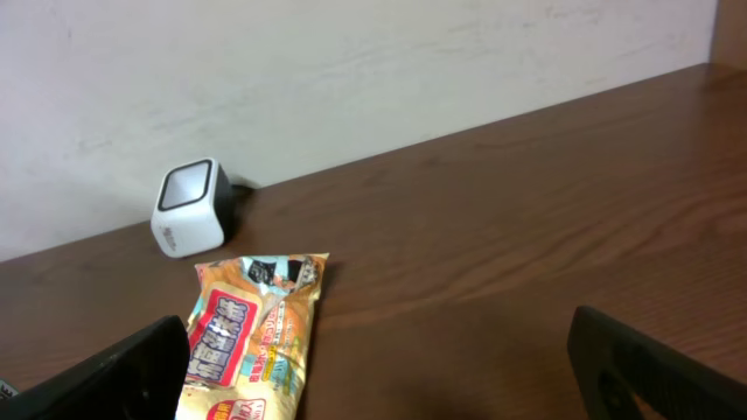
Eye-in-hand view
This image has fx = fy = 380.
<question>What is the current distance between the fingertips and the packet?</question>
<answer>approx. 24.4cm</answer>
